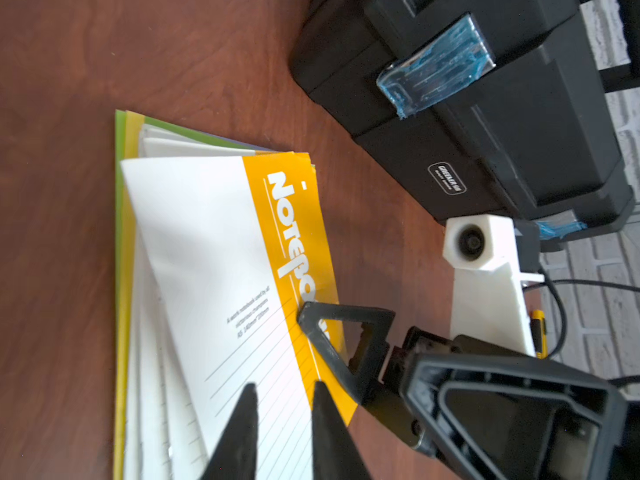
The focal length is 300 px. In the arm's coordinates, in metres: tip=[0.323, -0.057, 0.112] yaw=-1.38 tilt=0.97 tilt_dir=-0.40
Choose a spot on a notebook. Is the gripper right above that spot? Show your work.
Notebook: pixel (219, 249)
Where the gripper would land: (190, 363)
Gap right in the picture ~ 0.010 m
Gap up in the picture ~ 0.058 m
Picture right, in the arm's axes = (cos(yaw), sin(yaw)) = (cos(-1.38), sin(-1.38)) = (0.190, -0.982)
Picture up, in the arm's axes = (-sin(yaw), cos(yaw)) = (0.982, 0.190)
Move = gap right * picture right + gap up * picture up = 0.010 * (0.190, -0.982) + 0.058 * (0.982, 0.190) = (0.059, 0.001) m
New position = tip + move = (0.323, -0.057) + (0.059, 0.001) = (0.382, -0.056) m
Distance to move = sqrt(0.059**2 + 0.001**2) = 0.059 m
Lined up (within 0.02 m)? 0.059 >= 0.02, so no
